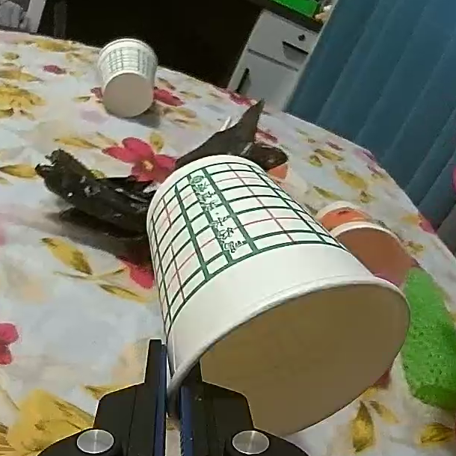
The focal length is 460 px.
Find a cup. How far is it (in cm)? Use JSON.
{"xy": [126, 64], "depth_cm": 43.8}
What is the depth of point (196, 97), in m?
0.606
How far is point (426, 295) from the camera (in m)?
0.331
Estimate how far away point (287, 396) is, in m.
0.135
